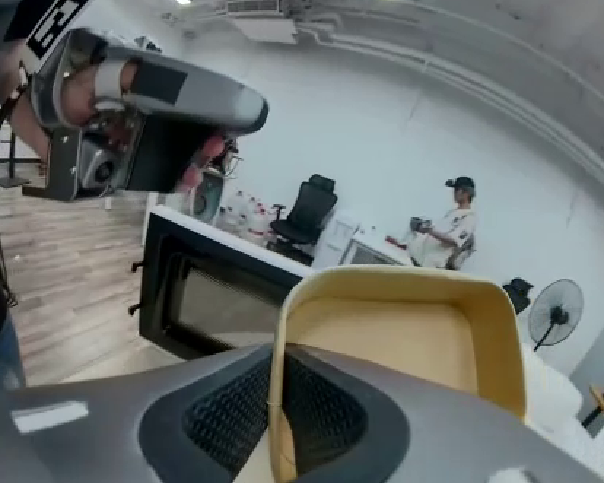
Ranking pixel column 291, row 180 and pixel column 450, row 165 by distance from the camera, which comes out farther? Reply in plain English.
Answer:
Of the two, pixel column 291, row 180 and pixel column 450, row 165, the farther is pixel column 291, row 180.
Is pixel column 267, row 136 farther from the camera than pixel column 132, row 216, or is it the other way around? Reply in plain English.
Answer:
Between pixel column 267, row 136 and pixel column 132, row 216, the one lying at greater depth is pixel column 267, row 136.
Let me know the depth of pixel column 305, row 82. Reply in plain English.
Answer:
Judging by eye, pixel column 305, row 82 is 2.85m from the camera.
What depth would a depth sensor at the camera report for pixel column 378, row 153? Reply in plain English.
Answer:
The camera sees pixel column 378, row 153 at a depth of 2.72m.
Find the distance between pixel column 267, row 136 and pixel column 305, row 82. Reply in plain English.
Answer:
Pixel column 305, row 82 lies at a distance from pixel column 267, row 136 of about 0.99m.
